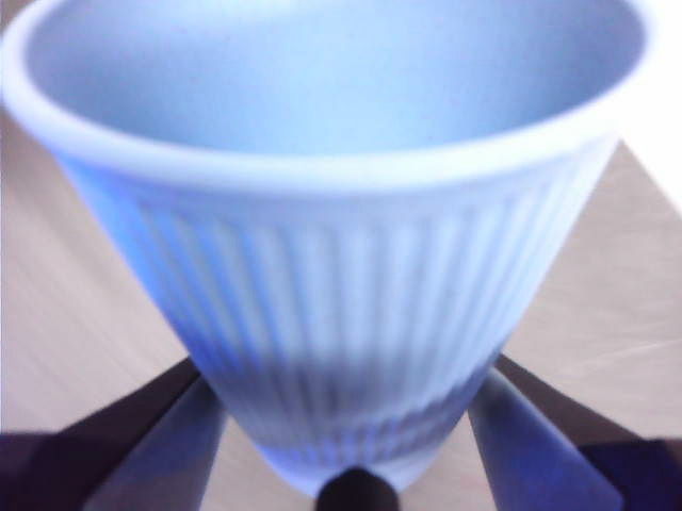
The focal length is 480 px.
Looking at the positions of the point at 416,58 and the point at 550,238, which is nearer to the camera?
the point at 550,238

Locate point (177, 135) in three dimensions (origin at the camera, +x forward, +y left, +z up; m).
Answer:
(0.097, 0.034, 0.024)

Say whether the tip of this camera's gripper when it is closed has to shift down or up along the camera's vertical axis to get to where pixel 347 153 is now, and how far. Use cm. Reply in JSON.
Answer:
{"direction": "up", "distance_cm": 5.2}

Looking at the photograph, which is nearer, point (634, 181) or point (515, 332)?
point (515, 332)

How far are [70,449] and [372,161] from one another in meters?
0.054

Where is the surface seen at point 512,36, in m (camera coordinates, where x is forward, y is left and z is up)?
(0.089, -0.030, 0.040)

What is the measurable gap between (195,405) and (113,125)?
0.056m

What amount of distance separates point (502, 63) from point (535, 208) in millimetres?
52

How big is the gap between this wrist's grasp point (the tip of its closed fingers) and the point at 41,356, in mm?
189

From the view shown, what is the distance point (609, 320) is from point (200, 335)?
0.517 metres

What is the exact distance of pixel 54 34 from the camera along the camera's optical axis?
0.068m

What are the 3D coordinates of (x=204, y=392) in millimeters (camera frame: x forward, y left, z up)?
(103, 31, -30)

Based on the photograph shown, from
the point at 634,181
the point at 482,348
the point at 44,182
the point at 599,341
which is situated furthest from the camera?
the point at 634,181

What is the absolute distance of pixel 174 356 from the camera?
27.3 centimetres

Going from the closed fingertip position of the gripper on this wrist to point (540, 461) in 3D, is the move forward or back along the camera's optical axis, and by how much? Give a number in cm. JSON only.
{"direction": "back", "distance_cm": 4.5}

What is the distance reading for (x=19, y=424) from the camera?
0.229 meters

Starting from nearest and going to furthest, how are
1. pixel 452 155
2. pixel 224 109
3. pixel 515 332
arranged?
pixel 452 155 < pixel 224 109 < pixel 515 332

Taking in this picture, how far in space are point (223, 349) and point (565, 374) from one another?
1.417 ft

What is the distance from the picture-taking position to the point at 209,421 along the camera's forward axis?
0.350 ft

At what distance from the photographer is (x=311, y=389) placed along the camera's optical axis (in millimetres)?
71

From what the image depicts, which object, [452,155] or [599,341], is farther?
[599,341]

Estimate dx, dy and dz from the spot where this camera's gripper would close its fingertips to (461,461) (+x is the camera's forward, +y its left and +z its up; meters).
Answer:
(0.215, -0.081, -0.125)

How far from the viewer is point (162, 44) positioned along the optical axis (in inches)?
3.44

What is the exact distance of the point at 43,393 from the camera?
9.33 inches

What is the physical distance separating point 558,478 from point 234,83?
9.8 cm

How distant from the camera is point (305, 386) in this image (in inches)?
2.80

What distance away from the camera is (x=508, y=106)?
94mm
